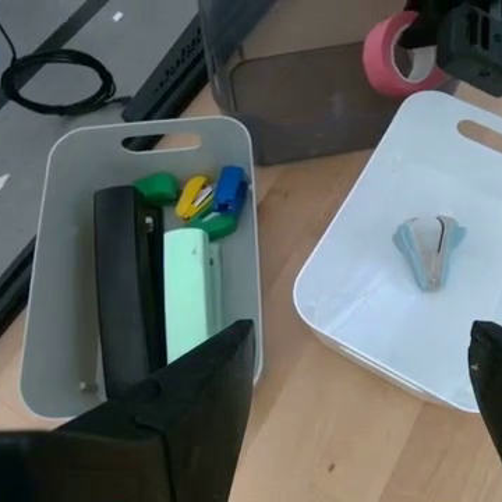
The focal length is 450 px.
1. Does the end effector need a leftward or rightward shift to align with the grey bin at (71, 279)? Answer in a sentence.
Relative to the gripper, the grey bin at (71, 279) is on the left.
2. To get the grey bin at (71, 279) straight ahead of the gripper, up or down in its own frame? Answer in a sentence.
For pointing at the grey bin at (71, 279), the required vertical shift in the gripper's own frame is down.
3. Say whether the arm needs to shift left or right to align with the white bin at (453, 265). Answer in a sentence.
To reach the white bin at (453, 265), the hand has to go right.
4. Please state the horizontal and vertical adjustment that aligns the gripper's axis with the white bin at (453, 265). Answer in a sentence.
The in-plane displacement from the gripper axis to the white bin at (453, 265) amounts to 97 mm right and 74 mm down.
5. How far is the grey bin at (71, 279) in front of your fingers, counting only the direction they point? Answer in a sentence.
The remaining forward travel before the fingers are even with the grey bin at (71, 279) is 188 mm.
